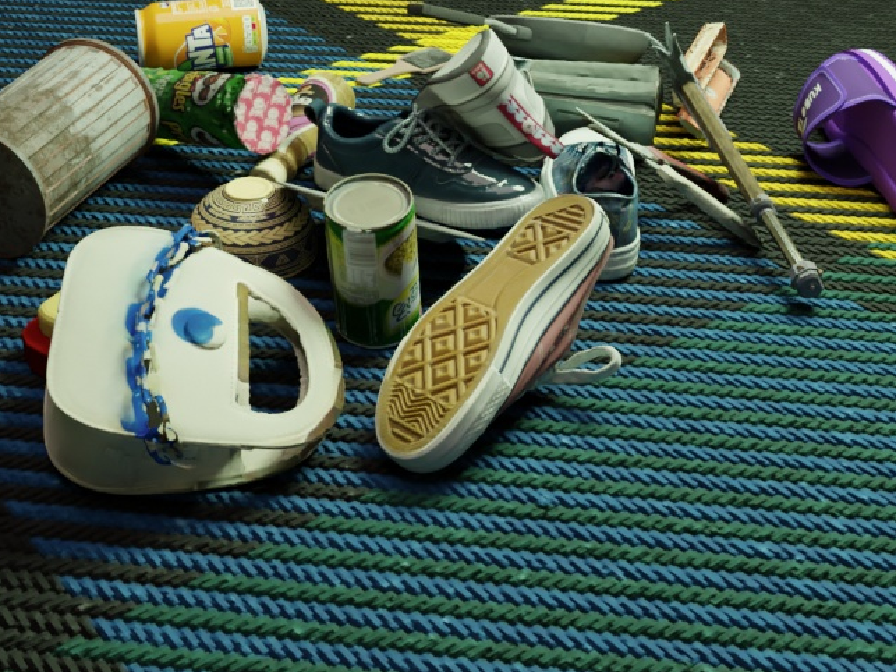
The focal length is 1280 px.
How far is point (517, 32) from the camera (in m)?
1.32
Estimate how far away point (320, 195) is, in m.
1.05
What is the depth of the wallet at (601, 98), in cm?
124.9
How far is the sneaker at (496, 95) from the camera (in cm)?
121.9
